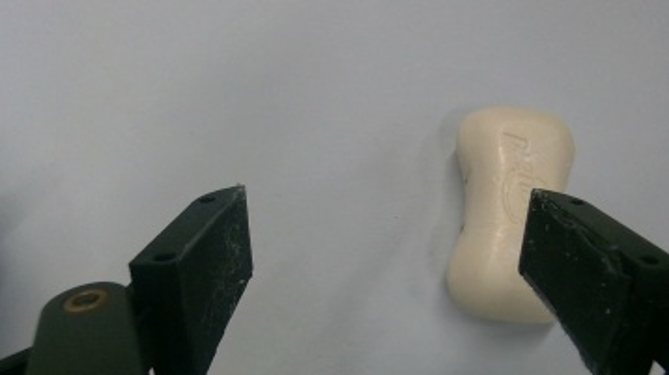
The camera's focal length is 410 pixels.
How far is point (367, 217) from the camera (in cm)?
19.2
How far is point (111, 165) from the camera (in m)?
0.197
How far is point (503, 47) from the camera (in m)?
0.218
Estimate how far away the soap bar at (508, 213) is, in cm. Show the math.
Physical span ≈ 8.8 cm
Endpoints: (498, 317), (519, 110)
Span in pixels = √((519 − 498)² + (317 − 110)²) = 208 px
Depth = focal length × physical span / span in pixels = 410 × 8.8 / 208 = 17.3 cm
